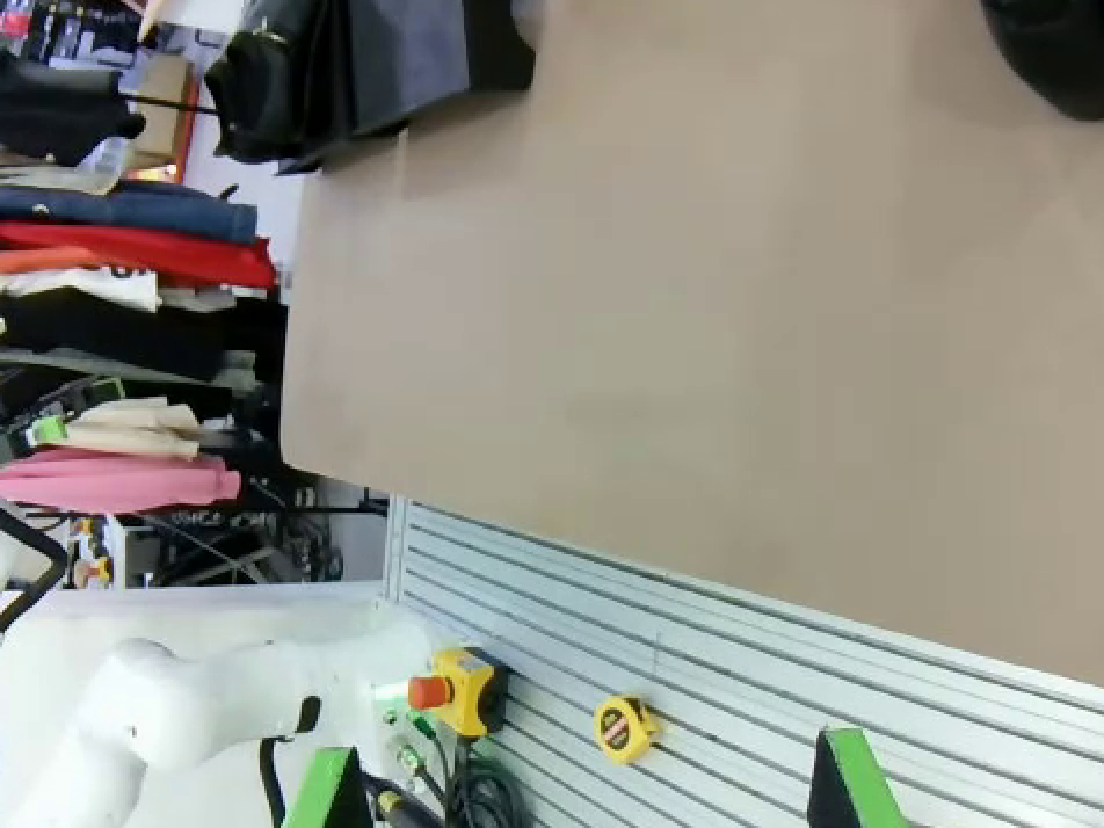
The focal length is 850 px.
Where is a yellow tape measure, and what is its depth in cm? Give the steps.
Location: (625, 720)
Edges: (625, 696), (625, 761)
Size in the image = 761 - 696 = 65 px
True size ~ 6.0 cm
Distance = focal length * true size / size in the image = 850 * 6.0 / 65 = 78.5 cm
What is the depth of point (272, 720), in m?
0.90
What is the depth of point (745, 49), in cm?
48.6
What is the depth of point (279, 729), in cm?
91.1
